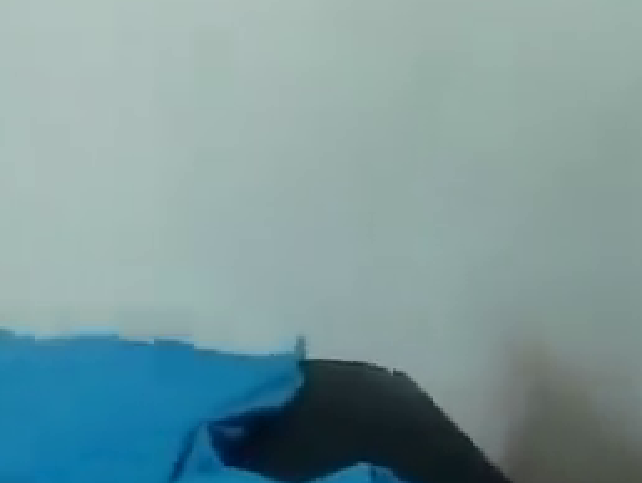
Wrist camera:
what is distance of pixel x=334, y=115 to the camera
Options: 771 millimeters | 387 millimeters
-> 771 millimeters
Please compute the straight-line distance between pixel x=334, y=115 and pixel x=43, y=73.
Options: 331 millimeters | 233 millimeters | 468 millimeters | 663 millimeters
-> 468 millimeters
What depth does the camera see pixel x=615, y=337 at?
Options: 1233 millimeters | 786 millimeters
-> 786 millimeters
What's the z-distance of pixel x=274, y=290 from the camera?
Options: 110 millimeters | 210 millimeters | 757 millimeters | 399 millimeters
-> 757 millimeters
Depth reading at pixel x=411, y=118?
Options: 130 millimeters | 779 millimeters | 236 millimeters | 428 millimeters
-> 779 millimeters
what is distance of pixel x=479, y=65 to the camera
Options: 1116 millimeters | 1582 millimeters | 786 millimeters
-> 786 millimeters
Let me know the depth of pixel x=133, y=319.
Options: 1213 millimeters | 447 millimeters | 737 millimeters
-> 737 millimeters
